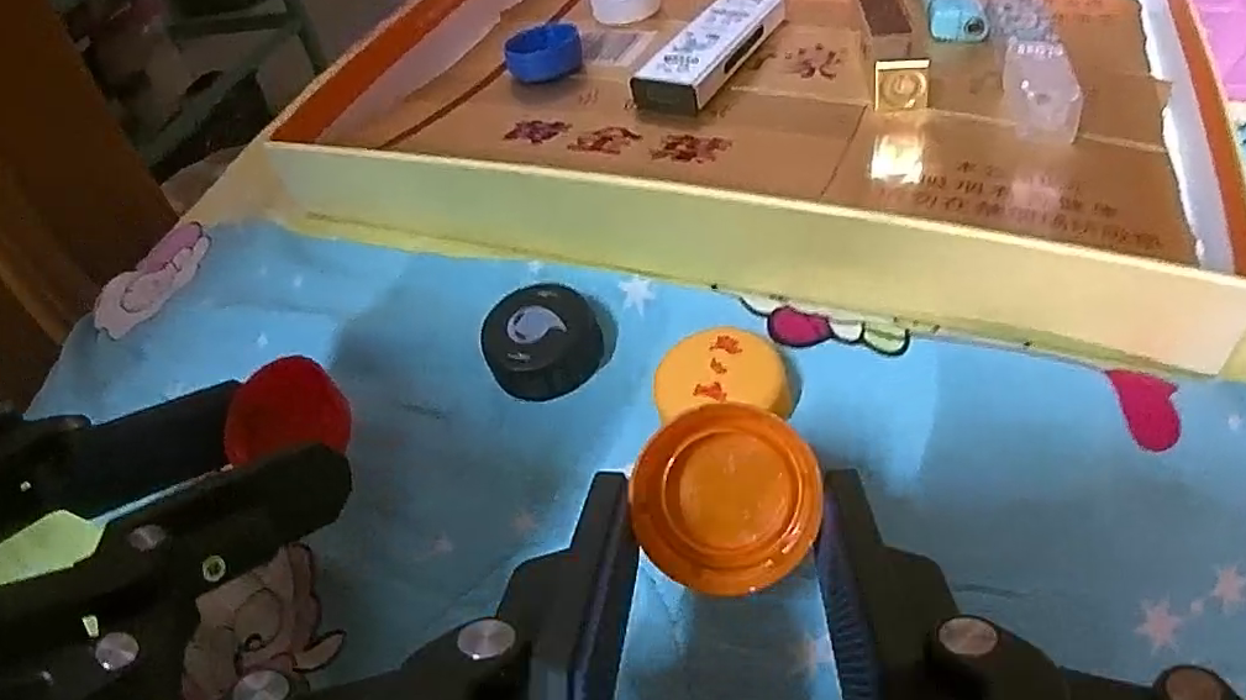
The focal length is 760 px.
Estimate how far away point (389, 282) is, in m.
0.22
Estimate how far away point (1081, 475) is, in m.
0.15
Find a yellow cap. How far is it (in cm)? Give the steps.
Pixel: (726, 363)
Edge pixels: (655, 376), (786, 370)
Span in pixels = √((786 − 655)² + (376 − 370)²) = 131 px
True span ≈ 2.9 cm
Distance = focal length × true span / span in pixels = 760 × 2.9 / 131 = 16.8 cm
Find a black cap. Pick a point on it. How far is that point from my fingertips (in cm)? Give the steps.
Where the fingertips would meet: pixel (737, 507), depth ≈ 12.9 cm
Black cap: pixel (541, 335), depth ≈ 18.1 cm
Forward = object depth − fingertip depth = 18.1 − 12.9 = 5.2 cm
Right of the fingertips ≈ -4.7 cm
Down from the fingertips ≈ -2.8 cm
Straight-line distance = √(forward² + right² + down²) = √(5.2² + (-4.7)² + (-2.8)²) = 7.5 cm
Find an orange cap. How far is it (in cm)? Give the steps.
Pixel: (726, 485)
Edge pixels: (725, 405), (725, 594)
Span in pixels = 594 − 405 = 189 px
True span ≈ 3.1 cm
Distance = focal length × true span / span in pixels = 760 × 3.1 / 189 = 12.5 cm
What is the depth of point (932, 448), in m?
0.16
